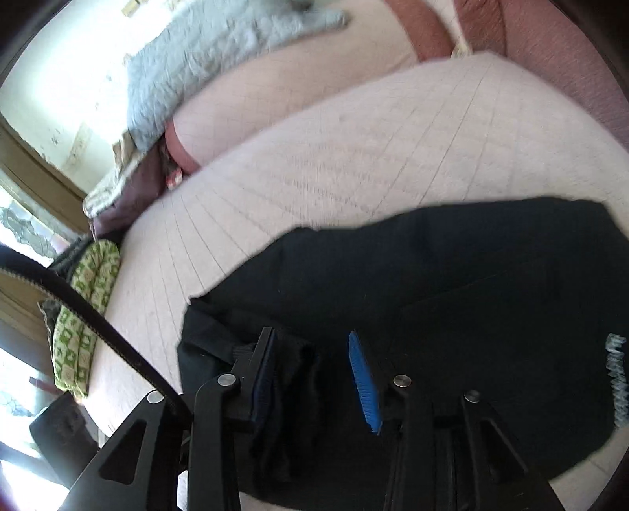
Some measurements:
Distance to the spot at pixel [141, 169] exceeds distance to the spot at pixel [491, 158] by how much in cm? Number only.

42.1

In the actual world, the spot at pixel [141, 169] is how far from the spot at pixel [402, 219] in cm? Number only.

79.0

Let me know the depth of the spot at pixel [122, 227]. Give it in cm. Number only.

71.0

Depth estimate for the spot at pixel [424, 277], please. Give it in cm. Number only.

14.5

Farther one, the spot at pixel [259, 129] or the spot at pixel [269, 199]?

spot at pixel [259, 129]

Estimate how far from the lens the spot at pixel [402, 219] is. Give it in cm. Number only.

16.9

